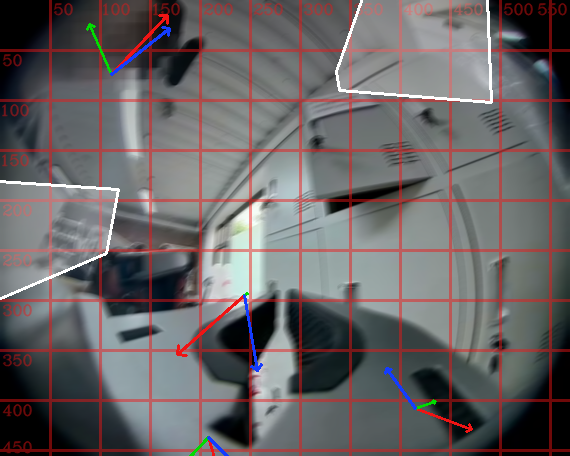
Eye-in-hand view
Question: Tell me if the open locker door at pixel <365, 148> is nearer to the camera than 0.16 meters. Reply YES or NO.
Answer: NO

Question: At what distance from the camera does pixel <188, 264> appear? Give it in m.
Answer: 0.14 meters

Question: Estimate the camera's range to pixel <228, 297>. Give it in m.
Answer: 1.55 meters

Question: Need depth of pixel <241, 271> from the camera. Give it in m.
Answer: 2.42 meters

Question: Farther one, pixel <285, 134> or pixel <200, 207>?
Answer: Pixel <200, 207>

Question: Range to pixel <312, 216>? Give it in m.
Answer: 0.40 meters

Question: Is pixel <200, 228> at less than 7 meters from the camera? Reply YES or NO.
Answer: YES

